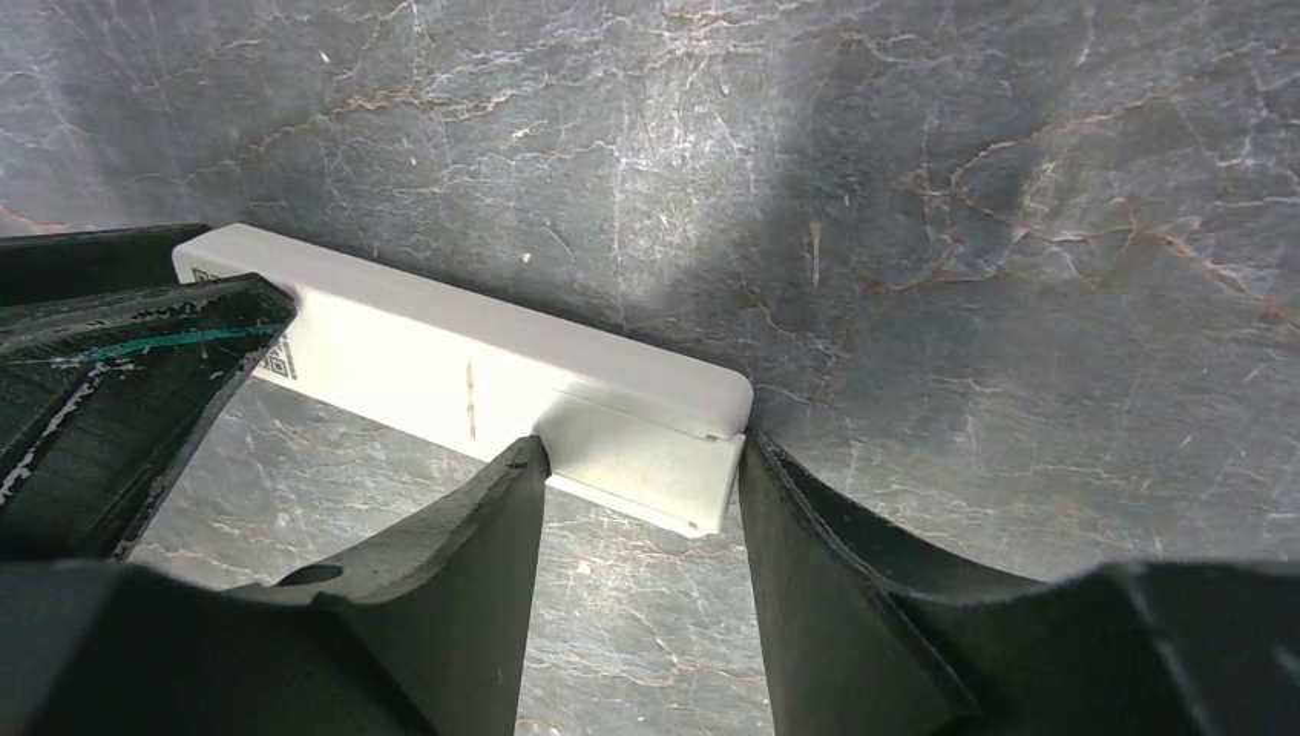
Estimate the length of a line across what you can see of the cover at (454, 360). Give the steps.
Actual span: about 3.9 cm
Endpoints: (431, 441), (475, 293)
Span in the image = sqrt((475 - 431)^2 + (441 - 293)^2) = 154 px
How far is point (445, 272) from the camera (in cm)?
16.4
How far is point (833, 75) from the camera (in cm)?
11.4
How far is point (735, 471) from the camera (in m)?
0.137
